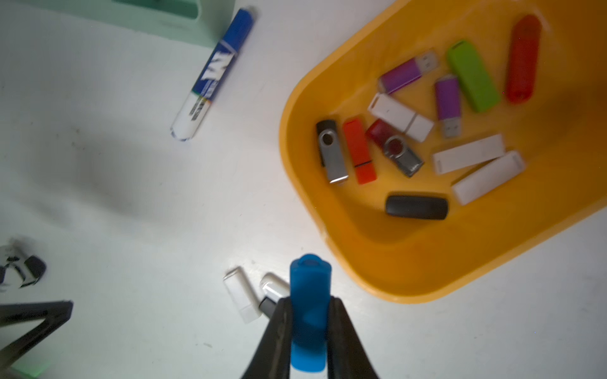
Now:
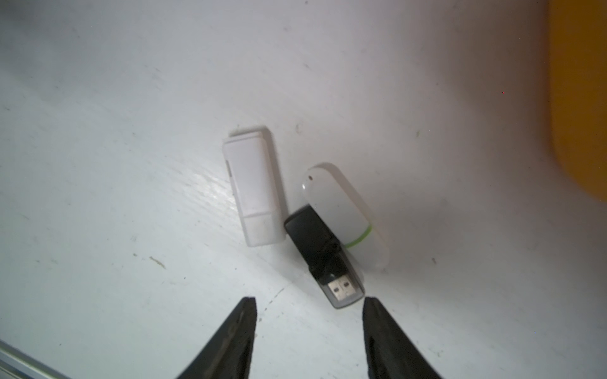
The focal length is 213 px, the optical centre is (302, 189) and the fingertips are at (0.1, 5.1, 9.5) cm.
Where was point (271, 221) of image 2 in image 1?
[252, 308]
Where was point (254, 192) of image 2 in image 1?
[241, 297]
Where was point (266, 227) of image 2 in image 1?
[251, 312]
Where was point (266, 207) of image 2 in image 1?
[248, 302]
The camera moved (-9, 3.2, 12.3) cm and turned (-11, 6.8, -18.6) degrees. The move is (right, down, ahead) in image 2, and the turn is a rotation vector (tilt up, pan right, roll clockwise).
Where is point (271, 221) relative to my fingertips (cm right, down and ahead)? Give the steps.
Same point in image 1: (252, 308)
Lens distortion: small
Corrected for the turn = (252, 308) rotated by (11, -6.8, 18.6) degrees = (201, 239)
Disparity in x = 201 - 271 = -70 px
Pixels from centre = 201 - 302 = -101 px
Depth = (focal length * move right - pixels from centre * move ahead) / disparity = (213 * (-9) - (-101) * 12.3) / (-70) = (-1917 - (-1242.3)) / (-70) = -674.7 / (-70) = 9.6 cm
Right of the camera = (x - centre x) * depth / focal length = (271 - 302) * 9.6 / 213 = -1.4 cm
Down from the camera = (y - centre y) * depth / focal length = (221 - 189) * 9.6 / 213 = 1.4 cm
Offset = (right, down, depth) - fingertips = (-1.4, 1.4, 9.6) - (0.1, 5.1, 9.5) = (-1.5, -3.7, 0.1) cm
Between the fingers? no
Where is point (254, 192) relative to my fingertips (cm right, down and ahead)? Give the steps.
Same point in image 1: (241, 297)
Lens distortion: small
Corrected for the turn = (241, 297) rotated by (11, -6.8, 18.6) degrees = (193, 226)
Disparity in x = 193 - 254 = -61 px
Pixels from centre = 193 - 302 = -109 px
Depth = (focal length * move right - pixels from centre * move ahead) / disparity = (213 * (-9) - (-109) * 12.3) / (-61) = (-1917 - (-1340.7)) / (-61) = -576.3 / (-61) = 9.4 cm
Right of the camera = (x - centre x) * depth / focal length = (254 - 302) * 9.4 / 213 = -2.1 cm
Down from the camera = (y - centre y) * depth / focal length = (192 - 189) * 9.4 / 213 = 0.1 cm
Offset = (right, down, depth) - fingertips = (-2.1, 0.1, 9.4) - (0.1, 5.1, 9.5) = (-2.2, -5.0, -0.1) cm
Between the fingers? no
